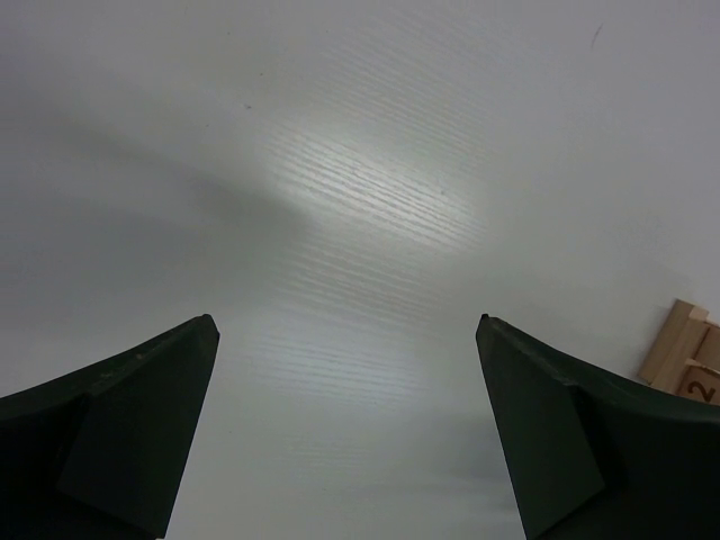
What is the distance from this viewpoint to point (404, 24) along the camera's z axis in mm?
220

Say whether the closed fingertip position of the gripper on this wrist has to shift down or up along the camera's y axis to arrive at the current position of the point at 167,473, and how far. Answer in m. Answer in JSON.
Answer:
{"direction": "down", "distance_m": 0.033}

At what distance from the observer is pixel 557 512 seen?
8.8 cm

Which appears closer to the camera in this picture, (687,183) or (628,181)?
(628,181)

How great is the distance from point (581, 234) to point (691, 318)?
0.146m

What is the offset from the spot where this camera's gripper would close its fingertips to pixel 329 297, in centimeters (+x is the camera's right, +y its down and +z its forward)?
(-1.3, -0.3, 10.3)

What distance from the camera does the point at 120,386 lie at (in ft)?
0.298

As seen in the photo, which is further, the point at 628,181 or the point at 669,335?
the point at 669,335

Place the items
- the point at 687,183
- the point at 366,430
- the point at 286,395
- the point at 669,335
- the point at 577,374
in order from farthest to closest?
the point at 669,335, the point at 687,183, the point at 366,430, the point at 286,395, the point at 577,374

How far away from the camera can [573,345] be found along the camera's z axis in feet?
1.120

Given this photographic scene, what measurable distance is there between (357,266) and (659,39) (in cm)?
24.4

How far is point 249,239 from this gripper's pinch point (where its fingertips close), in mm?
99

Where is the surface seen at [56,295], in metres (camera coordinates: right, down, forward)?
(-0.142, 0.011, 0.202)

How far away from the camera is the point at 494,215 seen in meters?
0.276

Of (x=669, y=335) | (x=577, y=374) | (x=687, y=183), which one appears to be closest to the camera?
(x=577, y=374)

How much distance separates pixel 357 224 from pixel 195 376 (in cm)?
13.6

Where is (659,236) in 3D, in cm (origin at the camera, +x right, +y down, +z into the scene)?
(22.9, -2.6, 33.9)

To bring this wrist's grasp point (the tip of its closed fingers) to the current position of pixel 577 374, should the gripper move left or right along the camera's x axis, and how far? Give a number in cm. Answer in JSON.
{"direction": "right", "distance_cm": 5.1}

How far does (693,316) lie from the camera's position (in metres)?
0.363

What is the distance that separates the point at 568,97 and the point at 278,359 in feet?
0.774

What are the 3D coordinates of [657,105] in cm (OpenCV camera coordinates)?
(19.9, -11.2, 29.6)

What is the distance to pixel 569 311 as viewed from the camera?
0.327m

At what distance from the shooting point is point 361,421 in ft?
0.946

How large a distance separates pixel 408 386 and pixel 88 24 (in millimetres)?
255

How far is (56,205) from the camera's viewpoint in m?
0.191

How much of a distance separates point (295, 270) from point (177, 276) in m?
0.060
